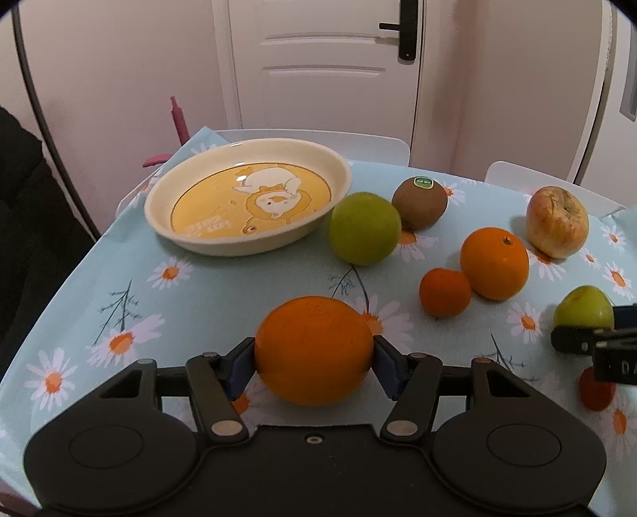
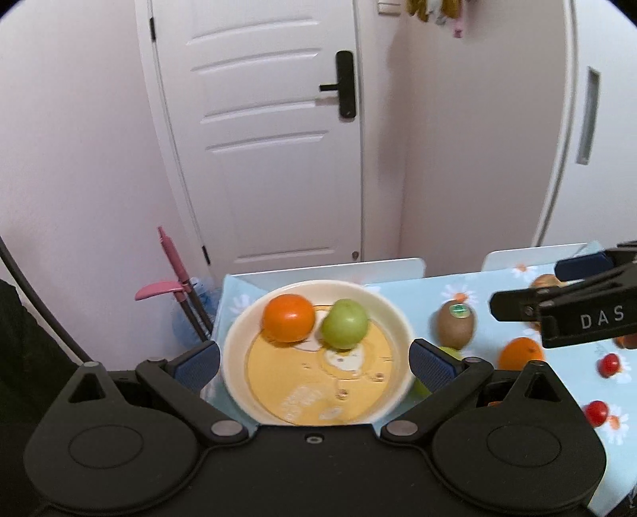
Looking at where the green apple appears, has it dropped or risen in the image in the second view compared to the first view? Dropped.
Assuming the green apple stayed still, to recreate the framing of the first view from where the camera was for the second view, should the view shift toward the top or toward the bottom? Toward the bottom.
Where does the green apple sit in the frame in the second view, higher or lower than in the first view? Lower.
